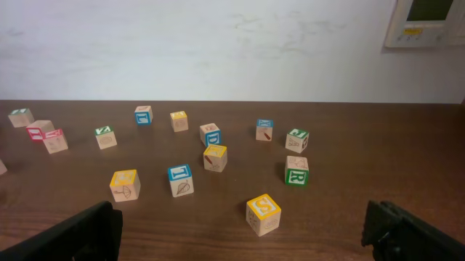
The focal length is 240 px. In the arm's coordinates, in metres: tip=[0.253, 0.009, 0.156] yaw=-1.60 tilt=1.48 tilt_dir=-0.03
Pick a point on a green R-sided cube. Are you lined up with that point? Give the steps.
Green R-sided cube: at (296, 173)
Where the gripper would land, going straight down: below the picture
Error right in the picture ~ 0.089 m
Error up in the picture ~ 0.197 m
Picture right, in the arm's axes = (cos(yaw), sin(yaw)) = (cos(-1.60), sin(-1.60)) = (-0.029, -1.000)
Picture up, in the arm's axes = (-sin(yaw), cos(yaw)) = (1.000, -0.029)
Move = error right * picture right + error up * picture up = 0.089 * (-0.029, -1.000) + 0.197 * (1.000, -0.029) = (0.194, -0.095) m
New position = tip + move = (0.253, 0.009) + (0.194, -0.095) = (0.447, -0.086) m
Distance to move = sqrt(0.194**2 + (-0.095)**2) = 0.216 m
Lined up (within 0.02 m)? 0.216 >= 0.02, so no
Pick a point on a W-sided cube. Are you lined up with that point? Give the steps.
W-sided cube: at (179, 175)
Where the gripper would land, going straight down: below the picture
Error right in the picture ~ -0.072 m
Error up in the picture ~ 0.182 m
Picture right, in the arm's axes = (cos(yaw), sin(yaw)) = (cos(-1.60), sin(-1.60)) = (-0.029, -1.000)
Picture up, in the arm's axes = (-sin(yaw), cos(yaw)) = (1.000, -0.029)
Move = error right * picture right + error up * picture up = -0.072 * (-0.029, -1.000) + 0.182 * (1.000, -0.029) = (0.184, 0.067) m
New position = tip + move = (0.253, 0.009) + (0.184, 0.067) = (0.437, 0.076) m
Distance to move = sqrt(0.184**2 + 0.067**2) = 0.196 m
Lined up (within 0.02 m)? 0.196 >= 0.02, so no
